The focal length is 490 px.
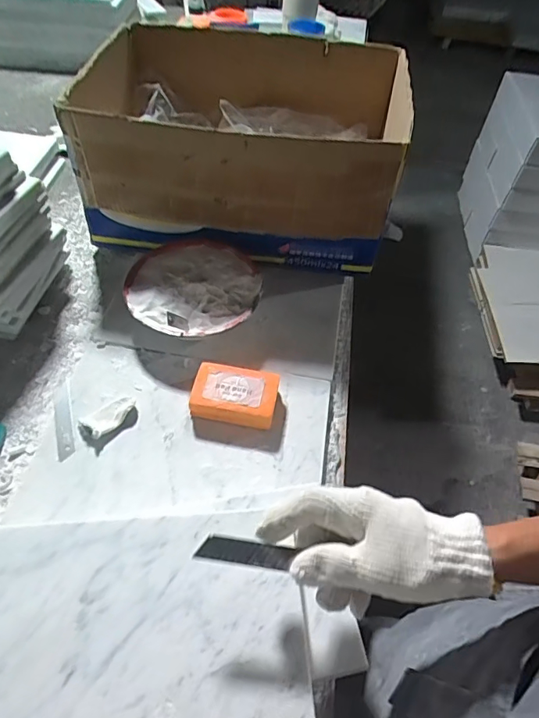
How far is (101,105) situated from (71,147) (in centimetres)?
9.1

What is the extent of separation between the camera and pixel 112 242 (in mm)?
720

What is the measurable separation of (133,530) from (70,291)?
402 mm

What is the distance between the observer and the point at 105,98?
26.34 inches

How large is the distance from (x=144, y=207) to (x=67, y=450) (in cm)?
33.5

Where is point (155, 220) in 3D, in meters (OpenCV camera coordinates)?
(-0.157, -0.191, 0.677)

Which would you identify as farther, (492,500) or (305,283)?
(492,500)

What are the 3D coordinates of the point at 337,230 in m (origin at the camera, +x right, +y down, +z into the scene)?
(0.089, -0.168, 0.644)

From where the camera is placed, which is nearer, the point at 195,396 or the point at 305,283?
the point at 195,396

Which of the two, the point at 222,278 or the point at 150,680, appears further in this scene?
the point at 222,278

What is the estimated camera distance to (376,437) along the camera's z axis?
1.492 meters

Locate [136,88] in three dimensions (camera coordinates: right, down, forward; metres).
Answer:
(-0.216, -0.439, 0.796)

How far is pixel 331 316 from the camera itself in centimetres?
67.1

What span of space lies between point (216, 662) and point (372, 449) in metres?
1.186

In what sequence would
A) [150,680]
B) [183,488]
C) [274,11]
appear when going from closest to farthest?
[150,680], [183,488], [274,11]

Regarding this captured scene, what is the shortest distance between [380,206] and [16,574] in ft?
1.779

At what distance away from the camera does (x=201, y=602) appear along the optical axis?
38.0 centimetres

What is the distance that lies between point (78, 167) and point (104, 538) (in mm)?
464

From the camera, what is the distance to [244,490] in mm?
512

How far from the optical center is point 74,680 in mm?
348

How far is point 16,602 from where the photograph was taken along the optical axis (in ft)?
1.230

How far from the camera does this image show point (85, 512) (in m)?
0.491

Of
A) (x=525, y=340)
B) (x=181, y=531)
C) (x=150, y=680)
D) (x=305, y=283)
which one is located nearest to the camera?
(x=150, y=680)
